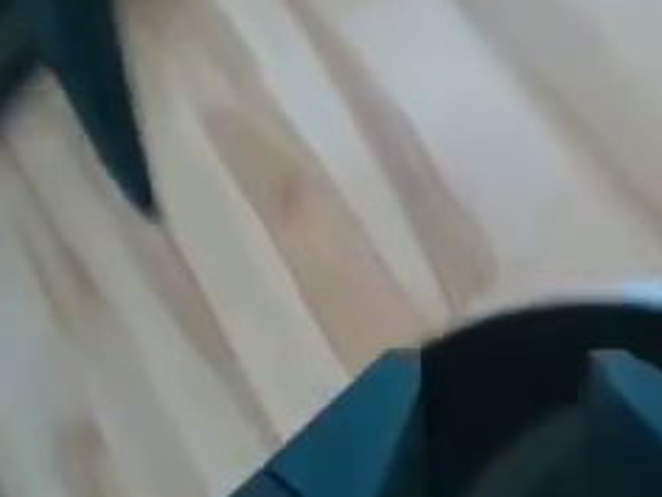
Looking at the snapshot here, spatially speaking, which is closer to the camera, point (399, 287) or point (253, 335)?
point (399, 287)

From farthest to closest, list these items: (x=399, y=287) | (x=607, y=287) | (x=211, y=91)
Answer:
(x=211, y=91), (x=399, y=287), (x=607, y=287)

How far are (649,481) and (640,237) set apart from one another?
27.3cm

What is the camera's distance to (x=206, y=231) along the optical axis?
46.7 centimetres

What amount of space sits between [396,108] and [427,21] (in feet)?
0.139

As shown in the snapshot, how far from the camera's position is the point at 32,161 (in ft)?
1.815

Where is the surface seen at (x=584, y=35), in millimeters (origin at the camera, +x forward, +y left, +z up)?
(369, -106, 89)

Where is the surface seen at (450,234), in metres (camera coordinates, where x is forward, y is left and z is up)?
(0.389, -0.052, 0.006)

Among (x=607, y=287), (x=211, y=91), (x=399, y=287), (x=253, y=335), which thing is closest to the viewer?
(x=607, y=287)

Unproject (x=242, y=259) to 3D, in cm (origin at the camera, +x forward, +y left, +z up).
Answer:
(45.2, 4.1, -0.5)

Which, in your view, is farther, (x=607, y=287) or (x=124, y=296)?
(x=124, y=296)

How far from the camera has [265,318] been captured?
0.437m

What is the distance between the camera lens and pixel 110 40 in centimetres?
21.6

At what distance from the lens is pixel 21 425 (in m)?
0.520

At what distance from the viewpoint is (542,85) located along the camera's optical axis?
14.81 inches

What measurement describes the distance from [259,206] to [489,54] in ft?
0.442

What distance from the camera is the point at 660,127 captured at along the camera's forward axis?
34.4 centimetres

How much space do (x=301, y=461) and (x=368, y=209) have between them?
1.122ft

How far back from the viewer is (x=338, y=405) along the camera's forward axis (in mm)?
88

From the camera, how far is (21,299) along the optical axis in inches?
21.16

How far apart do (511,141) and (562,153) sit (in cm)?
2.4

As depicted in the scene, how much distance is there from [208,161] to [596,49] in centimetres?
20.6
